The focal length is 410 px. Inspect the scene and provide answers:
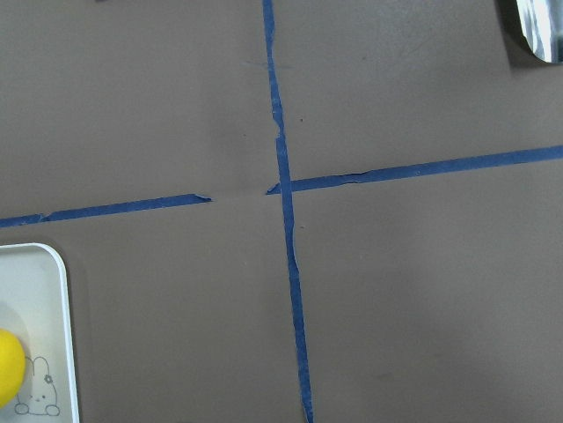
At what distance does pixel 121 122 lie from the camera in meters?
0.411

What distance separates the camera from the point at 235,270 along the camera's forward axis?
38.3 centimetres

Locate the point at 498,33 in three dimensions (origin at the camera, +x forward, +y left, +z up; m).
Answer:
(0.325, -0.173, 0.141)

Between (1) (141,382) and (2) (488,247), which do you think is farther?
(1) (141,382)

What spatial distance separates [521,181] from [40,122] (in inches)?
18.43

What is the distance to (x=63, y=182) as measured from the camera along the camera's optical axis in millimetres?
429

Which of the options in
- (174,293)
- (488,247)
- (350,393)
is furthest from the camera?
(174,293)

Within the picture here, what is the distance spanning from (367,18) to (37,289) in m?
0.429

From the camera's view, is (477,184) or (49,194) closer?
(477,184)

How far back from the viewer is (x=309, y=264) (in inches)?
14.41

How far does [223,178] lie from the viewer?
38.5 centimetres

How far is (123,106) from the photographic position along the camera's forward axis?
41.0cm

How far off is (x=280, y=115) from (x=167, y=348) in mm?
251

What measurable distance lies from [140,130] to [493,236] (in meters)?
0.337

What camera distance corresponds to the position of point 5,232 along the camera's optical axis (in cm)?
44.9

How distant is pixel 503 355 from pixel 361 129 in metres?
0.219

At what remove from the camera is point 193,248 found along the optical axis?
39.4 cm

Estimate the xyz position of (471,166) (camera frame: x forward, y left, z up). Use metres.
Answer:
(0.332, -0.154, 0.036)

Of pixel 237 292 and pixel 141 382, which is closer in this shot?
pixel 237 292

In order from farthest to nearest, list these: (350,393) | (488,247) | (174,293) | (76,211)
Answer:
(76,211), (174,293), (350,393), (488,247)

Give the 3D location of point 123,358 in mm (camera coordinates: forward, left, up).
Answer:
(414, 162, -151)

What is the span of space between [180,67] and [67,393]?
359 millimetres

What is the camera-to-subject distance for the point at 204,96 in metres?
0.388
